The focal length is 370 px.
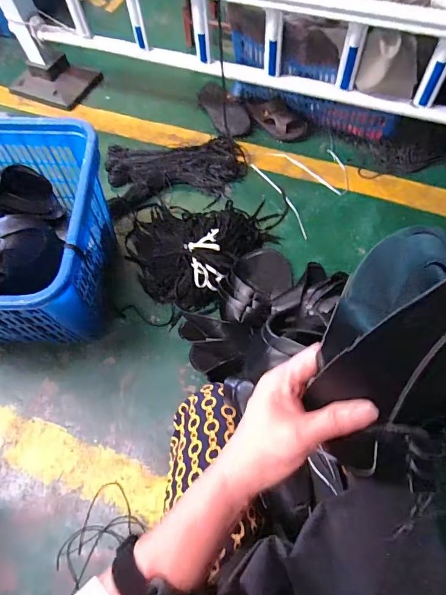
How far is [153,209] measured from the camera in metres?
1.229

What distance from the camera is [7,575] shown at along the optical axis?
0.810 metres

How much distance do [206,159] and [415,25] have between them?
2.179ft

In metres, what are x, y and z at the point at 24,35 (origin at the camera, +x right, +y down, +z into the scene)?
(-0.703, -0.926, 1.325)

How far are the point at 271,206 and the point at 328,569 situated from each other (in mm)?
1018

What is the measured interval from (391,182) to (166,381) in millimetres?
965

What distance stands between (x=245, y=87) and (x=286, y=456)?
1.416 m

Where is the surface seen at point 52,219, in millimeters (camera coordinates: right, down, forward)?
(-496, -229, 1093)

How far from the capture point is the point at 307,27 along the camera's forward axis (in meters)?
1.033

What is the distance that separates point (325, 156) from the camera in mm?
1320

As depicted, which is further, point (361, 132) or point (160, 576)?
point (361, 132)

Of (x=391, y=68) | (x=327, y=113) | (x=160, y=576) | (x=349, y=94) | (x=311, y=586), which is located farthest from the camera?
(x=327, y=113)

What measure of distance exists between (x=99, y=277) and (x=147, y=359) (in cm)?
25.5

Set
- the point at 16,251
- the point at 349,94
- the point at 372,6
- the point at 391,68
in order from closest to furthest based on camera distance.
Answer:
the point at 16,251
the point at 372,6
the point at 391,68
the point at 349,94

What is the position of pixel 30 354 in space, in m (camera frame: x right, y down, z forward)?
(-0.504, 0.148, 0.981)

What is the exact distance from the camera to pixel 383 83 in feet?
3.645

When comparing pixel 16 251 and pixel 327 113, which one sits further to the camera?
pixel 327 113

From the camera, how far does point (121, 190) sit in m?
1.228

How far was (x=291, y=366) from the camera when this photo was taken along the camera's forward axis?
288 millimetres

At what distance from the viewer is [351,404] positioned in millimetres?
269

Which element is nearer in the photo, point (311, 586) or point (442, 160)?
point (311, 586)

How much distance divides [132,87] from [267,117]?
61.2 centimetres

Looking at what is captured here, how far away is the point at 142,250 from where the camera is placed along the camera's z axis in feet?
3.781
